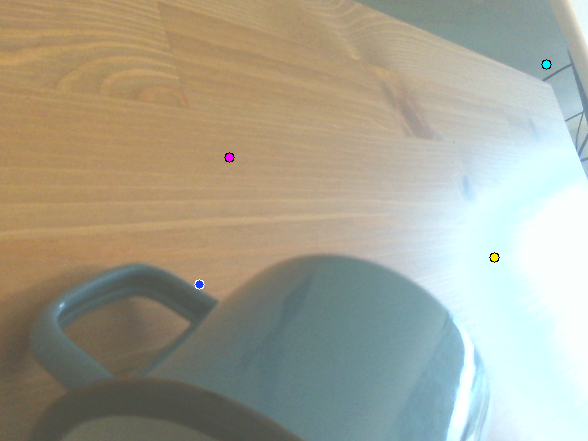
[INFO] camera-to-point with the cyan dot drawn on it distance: 129.2 cm
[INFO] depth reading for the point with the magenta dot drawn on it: 22.9 cm
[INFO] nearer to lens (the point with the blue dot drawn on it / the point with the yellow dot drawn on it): The point with the blue dot drawn on it
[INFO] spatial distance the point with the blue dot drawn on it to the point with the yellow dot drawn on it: 23.8 cm
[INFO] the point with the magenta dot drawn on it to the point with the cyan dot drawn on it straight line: 124.2 cm
